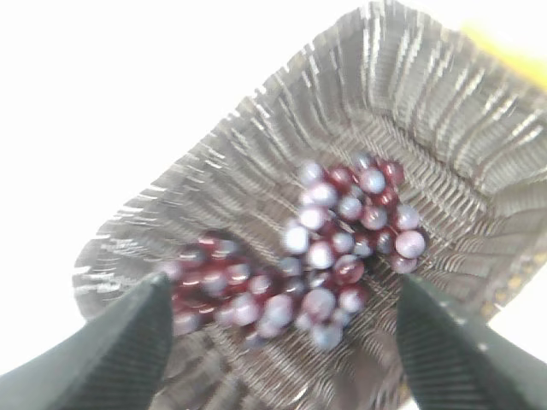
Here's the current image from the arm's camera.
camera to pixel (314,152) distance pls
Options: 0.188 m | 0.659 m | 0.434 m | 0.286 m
0.286 m
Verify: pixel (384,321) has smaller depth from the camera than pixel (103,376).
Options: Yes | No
No
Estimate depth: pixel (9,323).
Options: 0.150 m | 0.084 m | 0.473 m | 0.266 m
0.266 m
